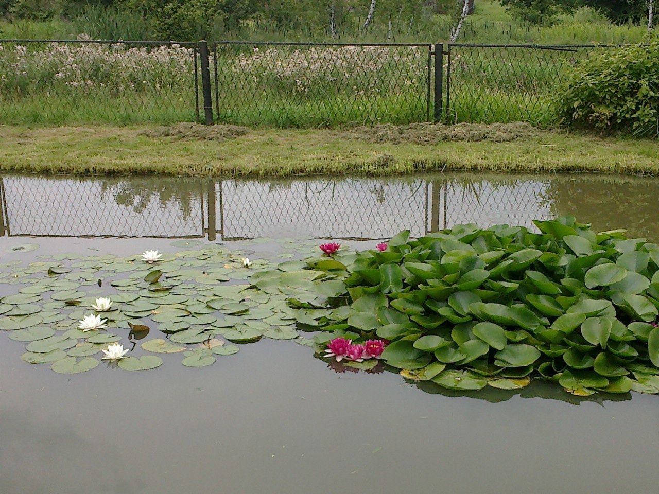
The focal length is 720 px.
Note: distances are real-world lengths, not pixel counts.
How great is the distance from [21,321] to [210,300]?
2.58 feet

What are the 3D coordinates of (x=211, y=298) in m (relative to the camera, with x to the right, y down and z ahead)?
(-0.53, 0.23, 3.22)

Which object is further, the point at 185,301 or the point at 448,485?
the point at 185,301

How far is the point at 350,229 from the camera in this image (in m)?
4.52

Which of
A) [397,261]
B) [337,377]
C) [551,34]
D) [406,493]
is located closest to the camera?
[406,493]

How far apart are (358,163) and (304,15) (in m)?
13.7

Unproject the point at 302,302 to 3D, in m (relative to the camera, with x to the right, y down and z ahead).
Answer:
(-0.12, 0.25, 3.16)

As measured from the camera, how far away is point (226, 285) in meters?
3.40

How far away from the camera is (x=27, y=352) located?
2.74m

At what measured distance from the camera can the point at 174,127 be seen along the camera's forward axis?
7.66m

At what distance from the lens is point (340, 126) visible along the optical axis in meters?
8.02

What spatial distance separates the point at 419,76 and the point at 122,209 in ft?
17.0

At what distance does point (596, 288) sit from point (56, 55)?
28.8 feet

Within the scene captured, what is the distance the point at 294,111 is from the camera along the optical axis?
326 inches

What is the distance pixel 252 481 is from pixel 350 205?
3320mm

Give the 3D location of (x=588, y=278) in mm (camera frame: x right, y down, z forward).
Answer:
(1020, 123, 2832)

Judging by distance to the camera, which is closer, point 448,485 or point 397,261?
point 448,485

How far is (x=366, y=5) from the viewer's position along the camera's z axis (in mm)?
21031

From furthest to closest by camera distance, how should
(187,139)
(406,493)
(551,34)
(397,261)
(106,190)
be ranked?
(551,34)
(187,139)
(106,190)
(397,261)
(406,493)

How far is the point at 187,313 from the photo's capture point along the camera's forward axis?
308cm

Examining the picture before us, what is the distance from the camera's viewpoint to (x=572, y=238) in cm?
312

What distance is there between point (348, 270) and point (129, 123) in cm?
557

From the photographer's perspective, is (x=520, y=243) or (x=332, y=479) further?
(x=520, y=243)
